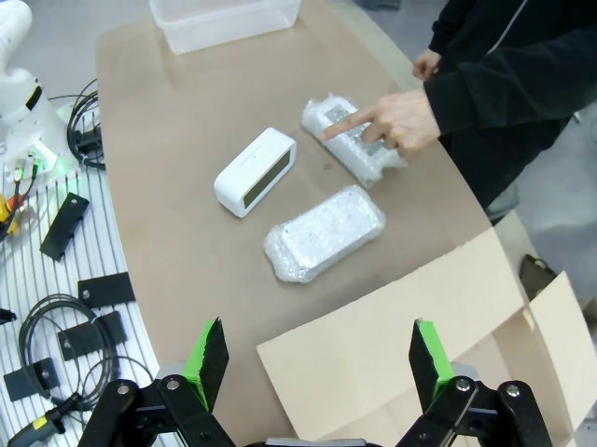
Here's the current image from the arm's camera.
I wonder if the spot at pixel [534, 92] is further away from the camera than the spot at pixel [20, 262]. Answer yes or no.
No.

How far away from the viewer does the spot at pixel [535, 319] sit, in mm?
~382 millimetres.

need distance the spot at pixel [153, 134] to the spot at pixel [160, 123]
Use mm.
~27 millimetres.

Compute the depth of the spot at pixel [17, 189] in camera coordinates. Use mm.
~568 millimetres.

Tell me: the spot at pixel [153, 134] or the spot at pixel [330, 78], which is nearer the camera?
The spot at pixel [153, 134].

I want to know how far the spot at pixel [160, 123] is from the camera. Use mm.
~562 millimetres.

